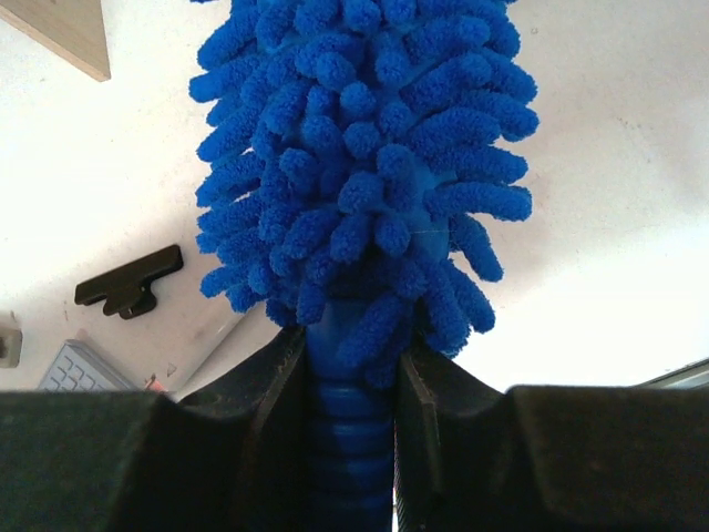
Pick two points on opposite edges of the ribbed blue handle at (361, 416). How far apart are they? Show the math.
Real size ≈ 2.1 cm
Edge pixels: (308, 416), (392, 416)
Apparent size = 392 - 308 = 84 px
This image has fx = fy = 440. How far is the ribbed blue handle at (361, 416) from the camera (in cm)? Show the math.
Depth = focal length · real size / apparent size = 440 · 2.1 / 84 = 11.0 cm
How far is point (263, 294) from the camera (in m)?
0.11
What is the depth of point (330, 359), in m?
0.11
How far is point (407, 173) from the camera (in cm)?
9.9
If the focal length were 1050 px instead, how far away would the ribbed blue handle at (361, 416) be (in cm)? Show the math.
Depth = focal length · real size / apparent size = 1050 · 2.1 / 84 = 26.2 cm
